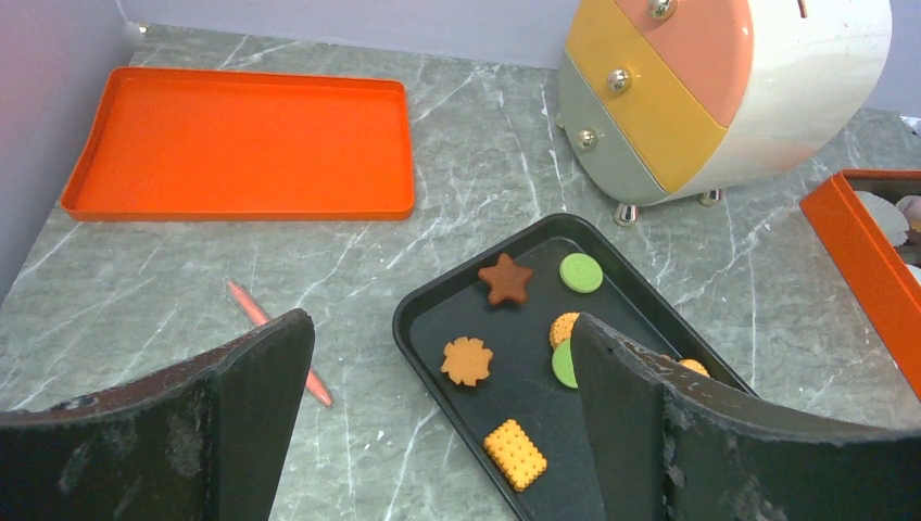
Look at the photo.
- Could a hand that only just wraps around the green round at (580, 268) manage to wrap around the baking tray at (222, 145)?
- No.
- If the photo were rotated a quarter turn counterclockwise, would the baking tray at (222, 145) end up nearer the bottom or top?
- Bottom.
- To reach the orange box at (868, 259) from the image centre, should the gripper move towards or away from the image's right edge?
- Towards.
